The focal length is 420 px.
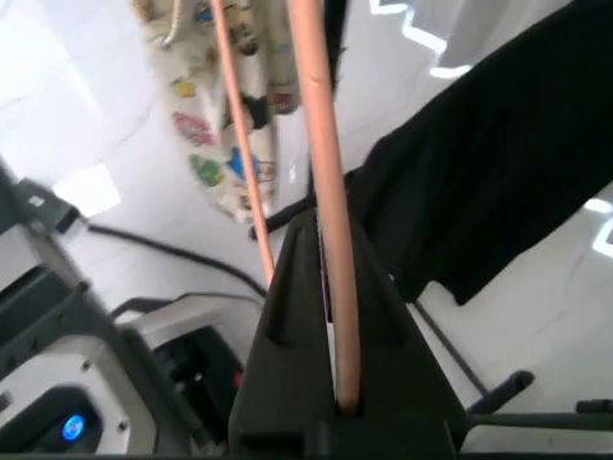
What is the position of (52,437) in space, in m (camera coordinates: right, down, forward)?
(-0.222, 0.182, 0.346)

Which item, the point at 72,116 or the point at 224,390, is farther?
the point at 72,116

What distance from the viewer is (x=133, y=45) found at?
58.56 inches

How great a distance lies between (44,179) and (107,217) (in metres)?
0.281

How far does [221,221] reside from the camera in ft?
4.048

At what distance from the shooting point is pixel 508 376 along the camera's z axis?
3.700 ft

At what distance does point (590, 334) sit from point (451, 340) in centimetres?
39.2

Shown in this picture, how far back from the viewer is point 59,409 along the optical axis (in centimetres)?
34.9

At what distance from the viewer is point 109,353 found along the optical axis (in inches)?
14.23

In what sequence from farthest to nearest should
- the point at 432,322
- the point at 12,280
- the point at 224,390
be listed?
the point at 432,322
the point at 224,390
the point at 12,280

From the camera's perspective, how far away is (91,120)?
4.559 feet

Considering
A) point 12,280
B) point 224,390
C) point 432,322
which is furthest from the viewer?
point 432,322

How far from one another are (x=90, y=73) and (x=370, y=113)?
1.019 metres

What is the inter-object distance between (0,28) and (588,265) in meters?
2.236

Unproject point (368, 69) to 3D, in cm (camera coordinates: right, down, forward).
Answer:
(21.2, -55.3, 143.9)

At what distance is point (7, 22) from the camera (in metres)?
1.565

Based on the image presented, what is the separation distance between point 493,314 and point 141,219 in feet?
3.527

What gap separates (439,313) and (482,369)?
0.178 metres

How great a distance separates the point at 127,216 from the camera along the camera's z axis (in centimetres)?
126.4

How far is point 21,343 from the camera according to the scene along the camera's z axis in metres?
0.377

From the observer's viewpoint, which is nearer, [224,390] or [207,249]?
[224,390]

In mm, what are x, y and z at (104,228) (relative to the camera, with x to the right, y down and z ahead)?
(-632, -5, 1255)

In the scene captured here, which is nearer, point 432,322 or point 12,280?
point 12,280
